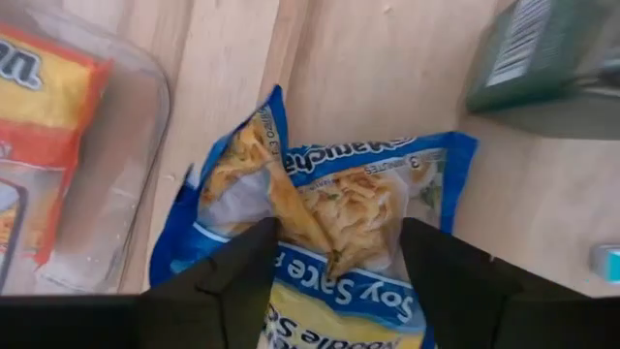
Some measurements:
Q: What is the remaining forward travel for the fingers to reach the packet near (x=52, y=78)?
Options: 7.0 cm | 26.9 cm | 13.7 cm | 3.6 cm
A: 3.6 cm
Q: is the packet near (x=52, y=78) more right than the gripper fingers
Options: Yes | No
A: No
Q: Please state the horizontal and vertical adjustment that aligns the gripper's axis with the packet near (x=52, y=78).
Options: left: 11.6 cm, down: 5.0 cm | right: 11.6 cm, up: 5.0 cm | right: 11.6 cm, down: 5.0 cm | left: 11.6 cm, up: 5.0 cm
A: left: 11.6 cm, up: 5.0 cm
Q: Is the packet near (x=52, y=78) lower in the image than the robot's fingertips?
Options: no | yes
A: no
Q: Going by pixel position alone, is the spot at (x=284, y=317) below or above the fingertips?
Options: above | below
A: below
